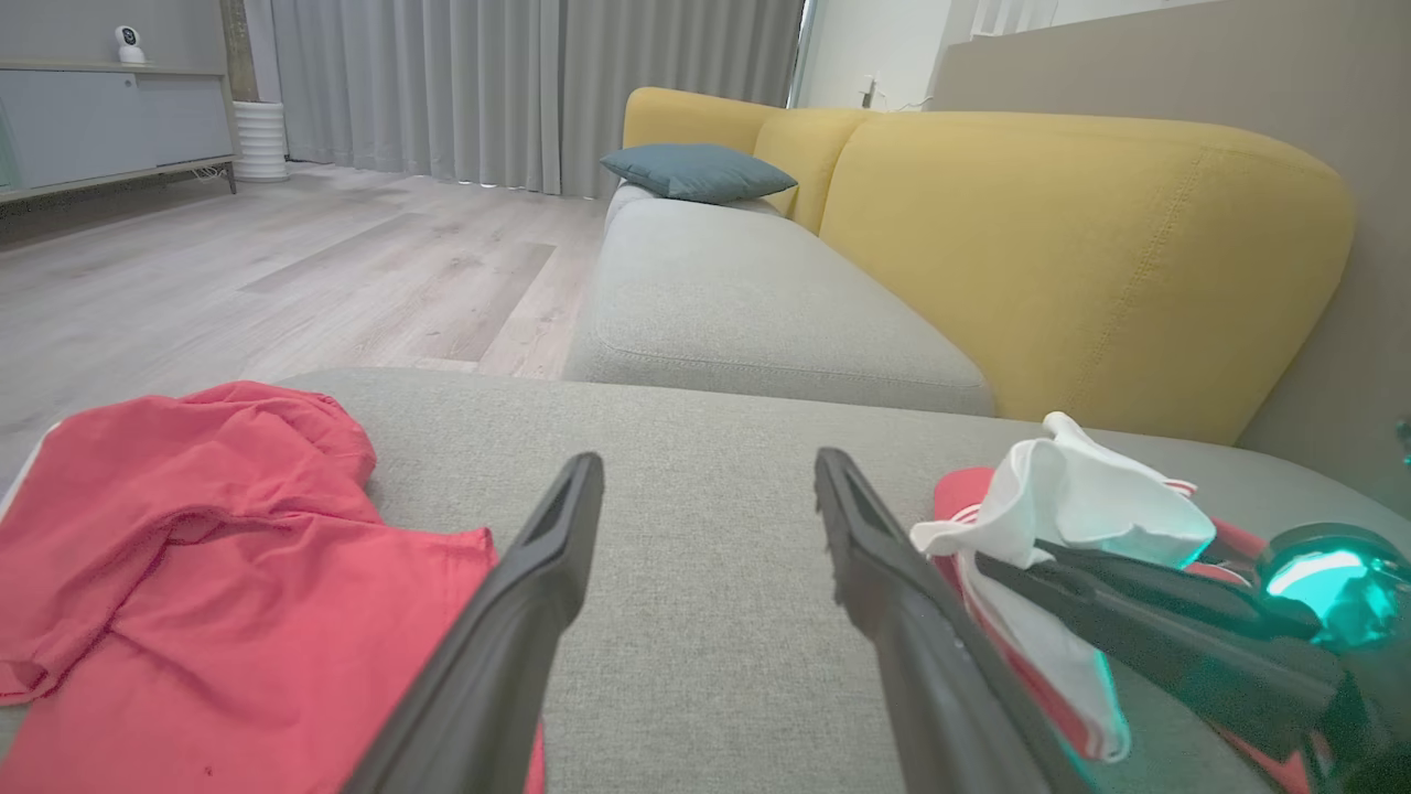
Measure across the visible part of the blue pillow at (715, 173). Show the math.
Physical span ≈ 57.5 cm
Endpoints: (611, 171), (788, 176)
Span in pixels = √((788 − 611)² + (176 − 171)²) = 177 px
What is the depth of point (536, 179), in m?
3.401
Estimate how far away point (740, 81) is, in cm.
326.0
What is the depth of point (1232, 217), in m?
0.540
